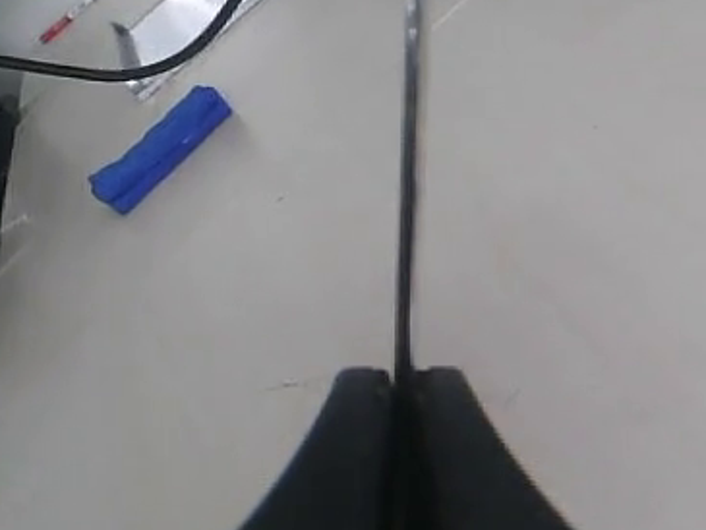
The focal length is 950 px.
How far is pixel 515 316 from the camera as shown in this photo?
462 mm

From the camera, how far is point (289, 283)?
62.1 centimetres

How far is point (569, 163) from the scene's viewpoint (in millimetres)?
519

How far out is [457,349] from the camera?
1.551 feet

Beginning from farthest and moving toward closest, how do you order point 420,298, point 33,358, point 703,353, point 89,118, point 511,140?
point 89,118, point 33,358, point 511,140, point 420,298, point 703,353

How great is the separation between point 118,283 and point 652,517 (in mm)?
548

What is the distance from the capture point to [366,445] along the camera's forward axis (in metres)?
0.097

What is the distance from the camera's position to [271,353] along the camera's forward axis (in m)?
0.579

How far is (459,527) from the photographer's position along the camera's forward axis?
3.27 inches

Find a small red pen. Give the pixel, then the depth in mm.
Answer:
(68, 18), 1888 mm

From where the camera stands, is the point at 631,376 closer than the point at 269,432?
Yes

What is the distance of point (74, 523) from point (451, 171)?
1.005 ft

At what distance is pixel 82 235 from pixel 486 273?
55.7cm

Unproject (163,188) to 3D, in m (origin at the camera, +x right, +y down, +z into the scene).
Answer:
(-0.175, -0.071, 0.889)

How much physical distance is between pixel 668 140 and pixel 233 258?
13.26 inches

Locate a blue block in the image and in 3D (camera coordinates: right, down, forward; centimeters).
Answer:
(161,147), at (-17.9, -11.0, 89.6)

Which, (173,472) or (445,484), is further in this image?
(173,472)

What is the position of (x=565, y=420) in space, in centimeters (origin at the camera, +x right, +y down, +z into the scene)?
(8.8, 6.4, 40.0)

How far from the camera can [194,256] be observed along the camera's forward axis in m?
0.743
